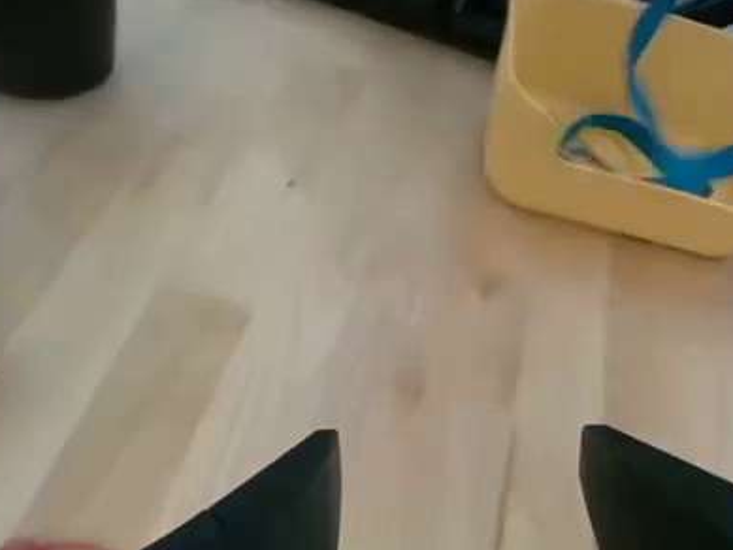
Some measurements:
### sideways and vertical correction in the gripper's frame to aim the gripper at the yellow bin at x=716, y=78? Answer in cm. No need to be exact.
right by 21; up by 8

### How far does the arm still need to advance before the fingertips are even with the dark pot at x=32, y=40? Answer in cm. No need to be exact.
25

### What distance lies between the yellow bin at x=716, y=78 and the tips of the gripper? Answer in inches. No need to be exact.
17

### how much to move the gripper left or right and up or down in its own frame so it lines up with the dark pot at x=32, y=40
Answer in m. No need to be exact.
left by 0.20; up by 0.09

